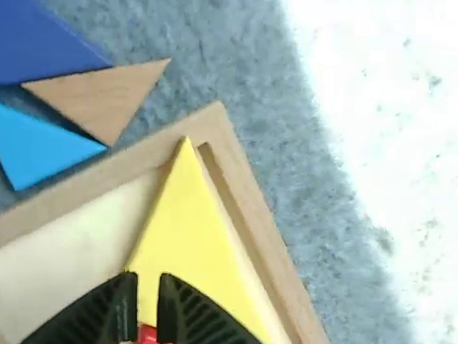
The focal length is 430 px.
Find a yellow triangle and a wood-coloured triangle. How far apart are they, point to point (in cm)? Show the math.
Yellow triangle: pixel (185, 234), depth ≈ 15.5 cm
Wood-coloured triangle: pixel (101, 97), depth ≈ 14.1 cm
Offset in the image plane ≈ 5.3 cm
Depth offset = 15.5 - 14.1 = 1.4 cm
Total distance = sqrt(offset in the image plane^2 + depth offset^2) = sqrt(5.3^2 + 1.4^2) = 5.5 cm
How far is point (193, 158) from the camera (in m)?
0.148
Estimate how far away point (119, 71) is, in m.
0.139
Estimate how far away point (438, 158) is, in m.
0.163
